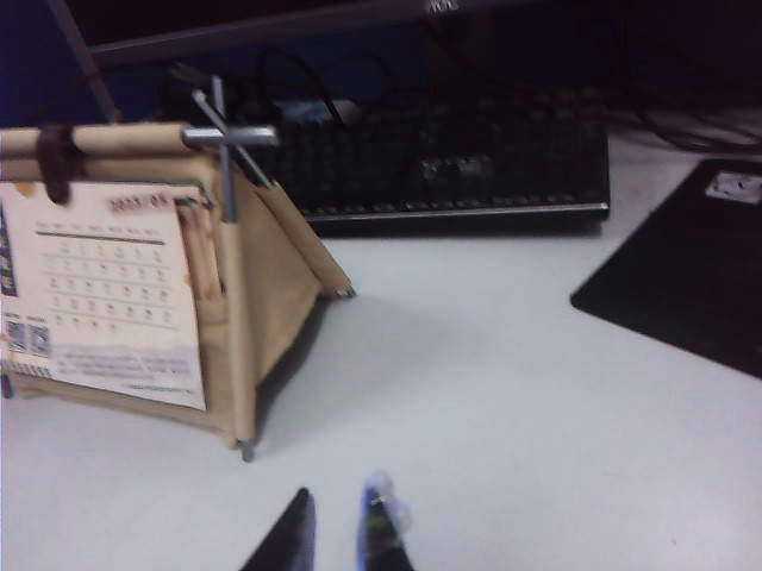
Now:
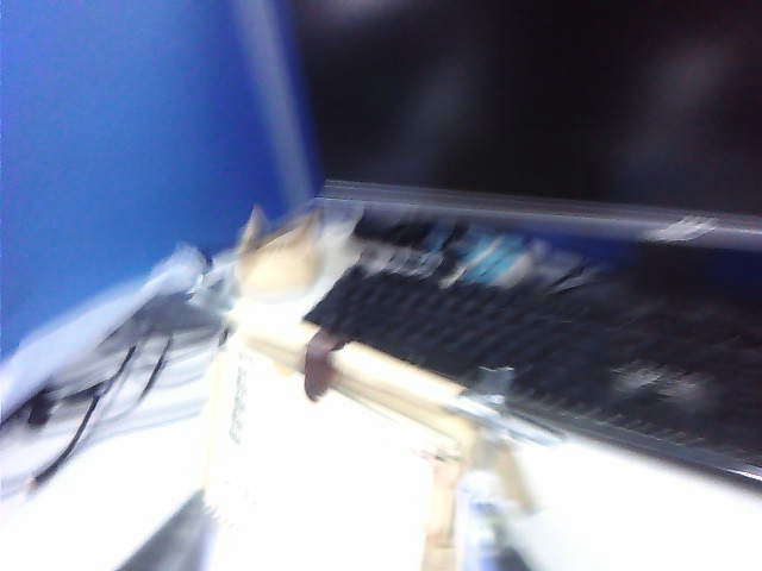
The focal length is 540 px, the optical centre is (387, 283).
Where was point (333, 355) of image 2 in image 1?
[70, 136]
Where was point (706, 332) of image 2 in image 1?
[493, 116]
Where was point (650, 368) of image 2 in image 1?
[445, 153]
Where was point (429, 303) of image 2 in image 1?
hidden
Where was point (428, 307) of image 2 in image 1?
hidden
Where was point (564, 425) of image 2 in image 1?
[376, 222]
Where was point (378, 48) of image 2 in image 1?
out of view
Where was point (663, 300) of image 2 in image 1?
[458, 104]
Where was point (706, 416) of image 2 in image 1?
[491, 174]
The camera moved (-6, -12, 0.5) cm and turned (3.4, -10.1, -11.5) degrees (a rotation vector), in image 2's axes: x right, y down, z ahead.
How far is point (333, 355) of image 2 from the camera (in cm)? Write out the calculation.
Match in image 1: (70, 136)
Lens distortion: small
Without the rotation = (70, 136) rotated by (-3.4, 10.1, 11.5) degrees = (219, 134)
Disparity in y = 134 − 355 = -221 px
Pixels from centre = 134 − 283 = -149 px
Depth = (focal length × move down − pixels from centre × move ahead) ÷ disparity = (540 × (-12) − (-149) × 0.5) ÷ (-221) = (-6480 − (-74.5)) ÷ (-221) = -6405.5 ÷ (-221) = 29.0 cm
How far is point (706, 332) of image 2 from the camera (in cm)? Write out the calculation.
Match in image 1: (493, 116)
Lens distortion: small
Without the rotation = (493, 116) rotated by (-3.4, 10.1, 11.5) degrees = (623, 177)
Disparity in y = 177 − 332 = -155 px
Pixels from centre = 177 − 283 = -106 px
Depth = (focal length × move down − pixels from centre × move ahead) ÷ disparity = (540 × (-12) − (-106) × 0.5) ÷ (-155) = (-6480 − (-53)) ÷ (-155) = -6427 ÷ (-155) = 41.5 cm
